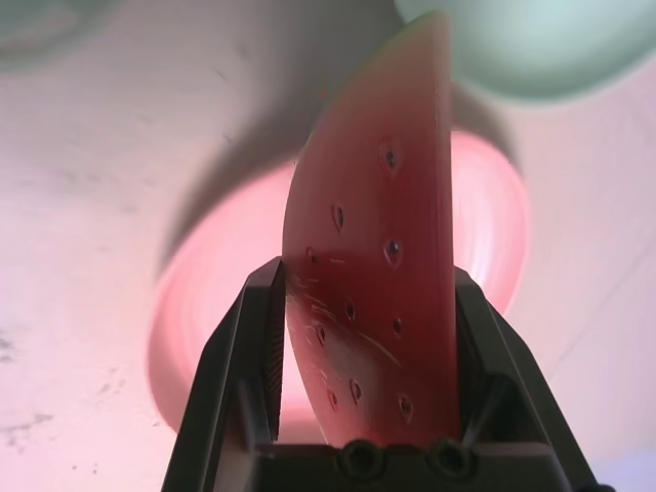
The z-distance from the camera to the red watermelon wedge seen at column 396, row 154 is 3.0 inches.
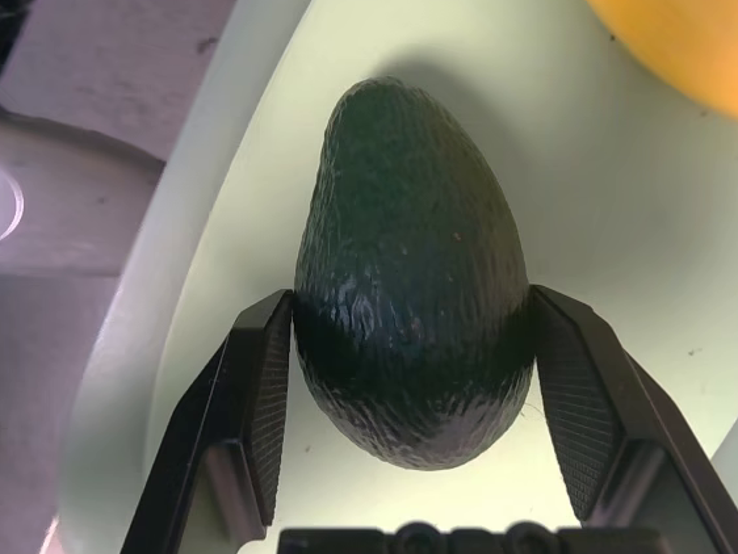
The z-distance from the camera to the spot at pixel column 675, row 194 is 6.2 inches.
